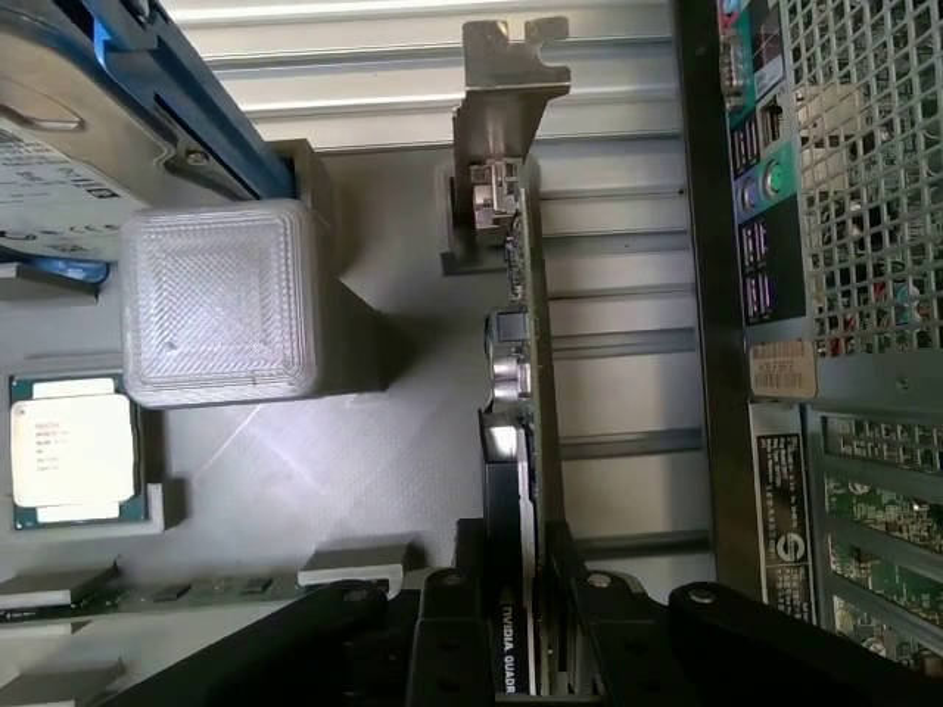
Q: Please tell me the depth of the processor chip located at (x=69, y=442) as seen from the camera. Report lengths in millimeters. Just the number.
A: 200
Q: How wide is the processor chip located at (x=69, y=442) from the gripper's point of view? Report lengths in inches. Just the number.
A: 1.6
